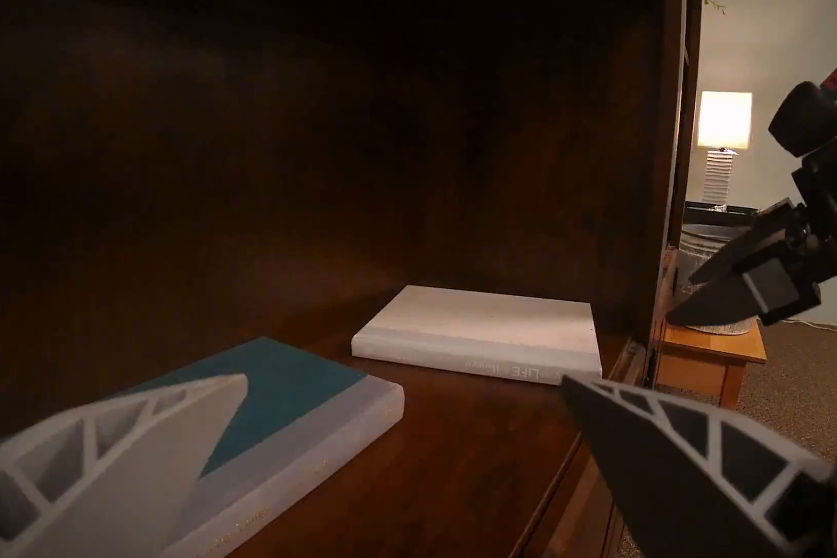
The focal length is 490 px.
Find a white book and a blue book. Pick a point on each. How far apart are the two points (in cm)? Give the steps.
White book: pixel (440, 328), depth ≈ 52.2 cm
Blue book: pixel (308, 413), depth ≈ 34.1 cm
Offset in the image plane ≈ 11.1 cm
Depth offset = 52.2 − 34.1 = 18.1 cm
Straight-line distance = √(offset in the image plane² + depth offset²) = √(11.1² + 18.1²) = 21.2 cm
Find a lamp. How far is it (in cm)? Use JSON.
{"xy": [726, 110], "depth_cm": 239.5}
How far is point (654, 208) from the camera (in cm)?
53.7
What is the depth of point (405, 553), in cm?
25.9
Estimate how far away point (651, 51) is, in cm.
51.3
